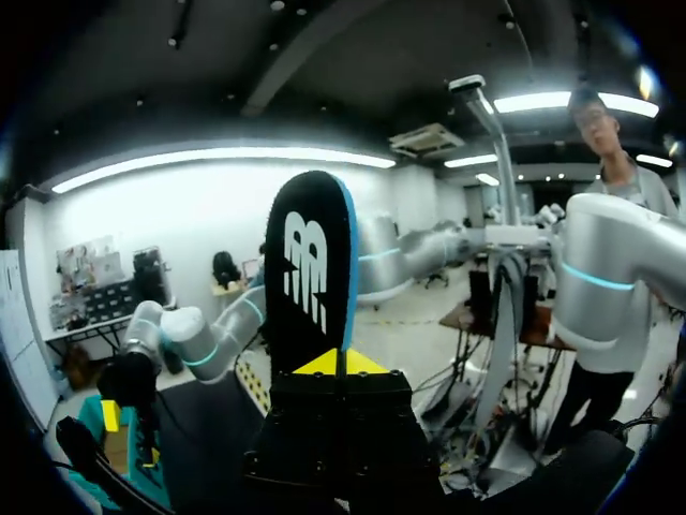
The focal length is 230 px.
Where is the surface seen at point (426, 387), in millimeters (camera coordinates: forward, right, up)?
(1529, 648, -987)

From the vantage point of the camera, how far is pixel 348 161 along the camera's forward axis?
13.044 ft

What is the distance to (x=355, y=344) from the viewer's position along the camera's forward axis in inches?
93.46

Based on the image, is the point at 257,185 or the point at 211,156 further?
the point at 257,185

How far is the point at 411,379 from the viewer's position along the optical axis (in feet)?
5.47

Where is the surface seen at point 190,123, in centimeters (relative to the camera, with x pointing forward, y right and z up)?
(197.2, -197.5, 179.1)

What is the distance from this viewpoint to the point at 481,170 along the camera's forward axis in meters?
4.54

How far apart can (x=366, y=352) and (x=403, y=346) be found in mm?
402

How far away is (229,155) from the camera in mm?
2468

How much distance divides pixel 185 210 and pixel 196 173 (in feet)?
1.79

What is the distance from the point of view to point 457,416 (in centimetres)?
84.7

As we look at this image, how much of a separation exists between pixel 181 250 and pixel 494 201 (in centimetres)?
703.2

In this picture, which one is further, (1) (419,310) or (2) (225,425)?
(1) (419,310)

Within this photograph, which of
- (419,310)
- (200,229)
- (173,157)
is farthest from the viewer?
(419,310)

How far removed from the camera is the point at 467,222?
19.419ft

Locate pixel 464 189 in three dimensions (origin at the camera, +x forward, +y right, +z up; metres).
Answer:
(5.728, 3.519, 2.190)

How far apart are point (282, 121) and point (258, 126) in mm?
375

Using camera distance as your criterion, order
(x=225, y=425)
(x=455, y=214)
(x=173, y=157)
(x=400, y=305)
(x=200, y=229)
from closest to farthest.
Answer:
(x=225, y=425), (x=173, y=157), (x=200, y=229), (x=400, y=305), (x=455, y=214)

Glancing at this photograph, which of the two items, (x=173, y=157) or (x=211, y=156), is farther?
(x=211, y=156)

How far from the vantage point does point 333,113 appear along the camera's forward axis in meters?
3.17

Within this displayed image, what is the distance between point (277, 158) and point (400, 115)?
2250 mm

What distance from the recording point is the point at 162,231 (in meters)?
2.20

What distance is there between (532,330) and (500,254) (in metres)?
0.62
